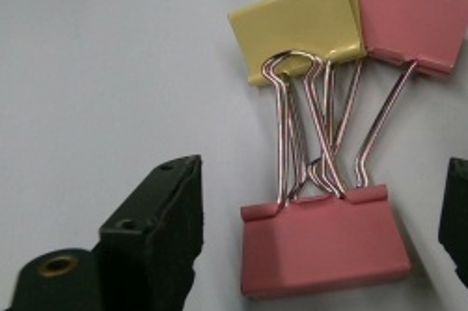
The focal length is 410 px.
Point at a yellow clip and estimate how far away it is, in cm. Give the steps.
Location: (299, 21)
Edges: (242, 47), (358, 12)
Span in pixels = √((358 - 242)² + (47 - 12)²) = 121 px
True span ≈ 4.1 cm
Depth = focal length · true span / span in pixels = 410 · 4.1 / 121 = 13.9 cm
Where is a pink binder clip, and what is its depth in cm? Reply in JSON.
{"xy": [323, 243], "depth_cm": 10.7}
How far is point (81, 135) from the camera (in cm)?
15.5
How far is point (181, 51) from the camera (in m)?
0.166
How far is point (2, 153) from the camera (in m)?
0.156
